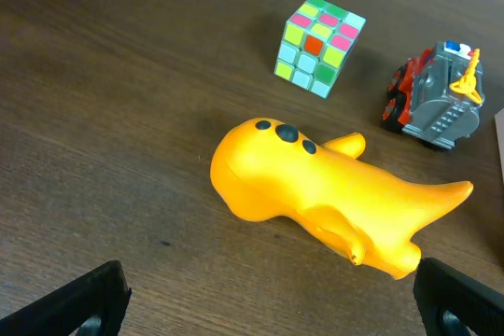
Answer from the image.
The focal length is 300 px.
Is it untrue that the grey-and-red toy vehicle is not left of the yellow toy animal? No.
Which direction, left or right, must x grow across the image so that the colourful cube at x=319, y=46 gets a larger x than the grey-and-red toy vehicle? Left.
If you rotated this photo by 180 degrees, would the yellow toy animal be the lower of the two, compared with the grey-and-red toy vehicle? No.
